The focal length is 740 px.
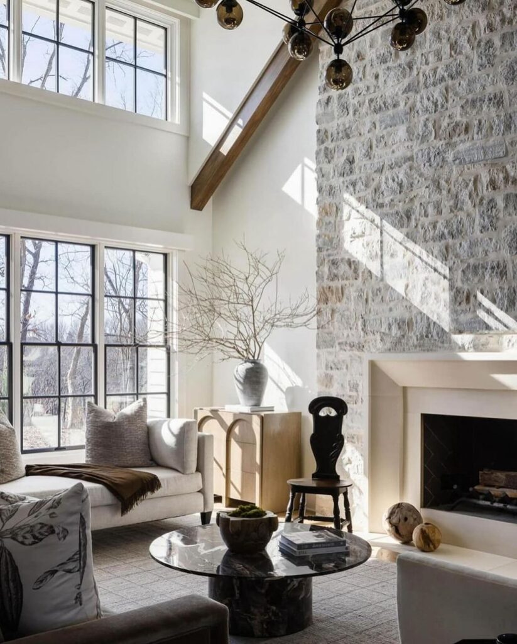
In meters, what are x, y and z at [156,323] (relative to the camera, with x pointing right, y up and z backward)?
(-0.94, -0.01, -6.80)

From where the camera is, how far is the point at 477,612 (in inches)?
86.7

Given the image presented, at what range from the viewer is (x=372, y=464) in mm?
5324

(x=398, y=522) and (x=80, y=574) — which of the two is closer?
(x=80, y=574)

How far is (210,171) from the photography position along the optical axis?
22.4ft

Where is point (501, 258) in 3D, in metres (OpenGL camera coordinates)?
(1.53, 0.40, -4.63)

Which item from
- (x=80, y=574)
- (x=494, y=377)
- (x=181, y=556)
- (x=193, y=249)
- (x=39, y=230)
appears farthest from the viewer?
(x=193, y=249)

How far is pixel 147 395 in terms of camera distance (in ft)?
22.2

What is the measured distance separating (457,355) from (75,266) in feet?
10.8

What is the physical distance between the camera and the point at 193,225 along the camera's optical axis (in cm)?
706

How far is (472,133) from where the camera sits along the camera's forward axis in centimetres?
482

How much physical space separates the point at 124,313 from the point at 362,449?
249 cm

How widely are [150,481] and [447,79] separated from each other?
11.1 feet

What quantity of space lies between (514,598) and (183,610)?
0.94m

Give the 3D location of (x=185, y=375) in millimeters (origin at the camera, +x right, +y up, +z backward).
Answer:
(-689, -504, -6922)

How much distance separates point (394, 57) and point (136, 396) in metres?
3.57

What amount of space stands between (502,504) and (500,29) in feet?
10.1

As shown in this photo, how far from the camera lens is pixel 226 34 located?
266 inches

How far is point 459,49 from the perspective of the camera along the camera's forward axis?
16.2ft

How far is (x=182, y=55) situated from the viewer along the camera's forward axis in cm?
705

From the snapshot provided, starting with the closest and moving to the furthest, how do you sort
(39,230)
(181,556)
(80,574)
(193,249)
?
(80,574)
(181,556)
(39,230)
(193,249)

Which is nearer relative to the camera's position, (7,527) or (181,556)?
(7,527)

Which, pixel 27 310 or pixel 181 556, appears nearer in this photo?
pixel 181 556
